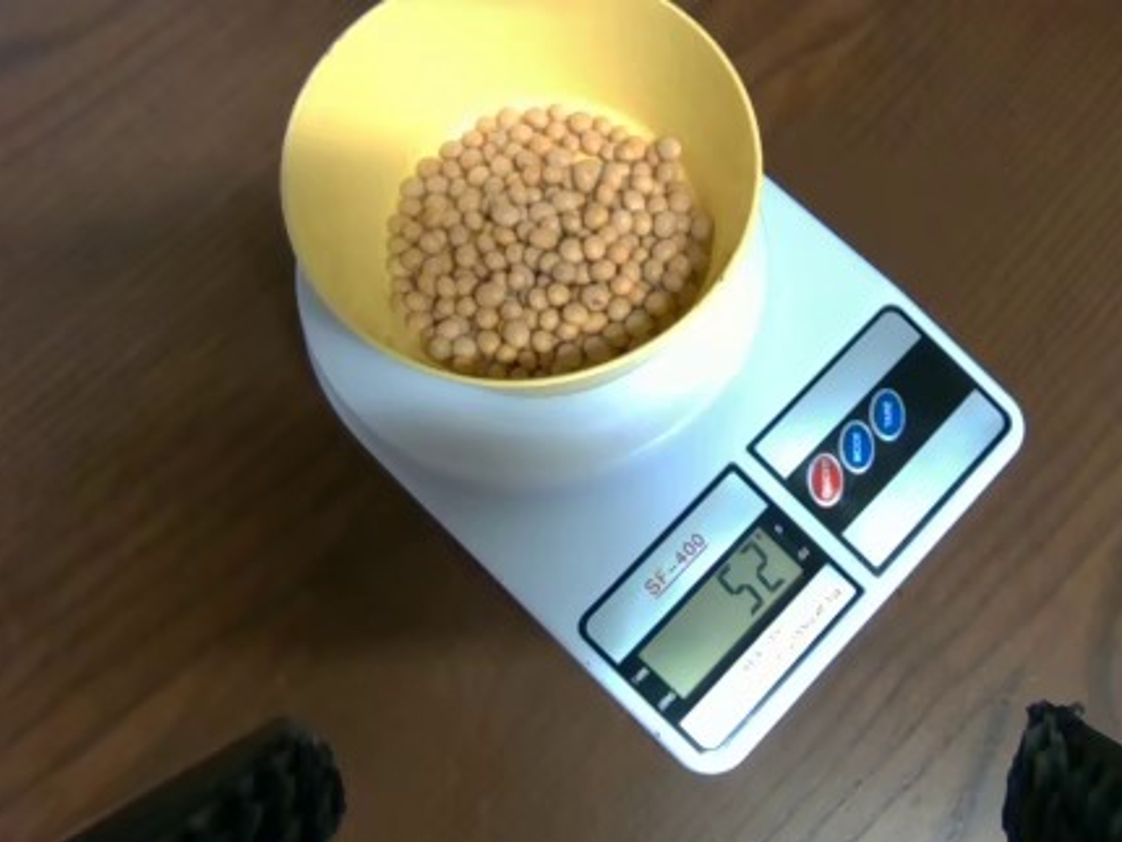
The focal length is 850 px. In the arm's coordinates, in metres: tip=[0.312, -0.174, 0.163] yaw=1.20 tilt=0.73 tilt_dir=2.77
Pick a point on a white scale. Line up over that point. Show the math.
White scale: at (703, 525)
Where the gripper would land: (670, 731)
Gap right in the image ≈ 0.009 m
Gap up in the image ≈ 0.060 m
Image right, in the arm's axes = (cos(yaw), sin(yaw)) = (cos(1.20), sin(1.20)) = (0.362, 0.932)
Image up, in the arm's axes = (-sin(yaw), cos(yaw)) = (-0.932, 0.362)
Move = gap right · image right + gap up · image up = 0.009 · (0.362, 0.932) + 0.060 · (-0.932, 0.362) = (-0.053, 0.030) m
New position = tip + move = (0.312, -0.174) + (-0.053, 0.030) = (0.259, -0.144) m
Length of the move = √((-0.053)² + 0.030²) = 0.061 m
Lined up to begin with (within 0.02 m)? 0.061 ≥ 0.02, so no
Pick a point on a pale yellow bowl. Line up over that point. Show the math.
Pale yellow bowl: at (442, 61)
Where the gripper would land: (670, 731)
Gap right in the image ≈ -0.066 m
Gap up in the image ≈ 0.178 m
Image right, in the arm's axes = (cos(yaw), sin(yaw)) = (cos(1.20), sin(1.20)) = (0.362, 0.932)
Image up, in the arm's axes = (-sin(yaw), cos(yaw)) = (-0.932, 0.362)
Move = gap right · image right + gap up · image up = -0.066 · (0.362, 0.932) + 0.178 · (-0.932, 0.362) = (-0.190, 0.003) m
New position = tip + move = (0.312, -0.174) + (-0.190, 0.003) = (0.122, -0.171) m
Length of the move = √((-0.190)² + 0.003²) = 0.190 m
Lined up to begin with (within 0.02 m)? 0.190 ≥ 0.02, so no
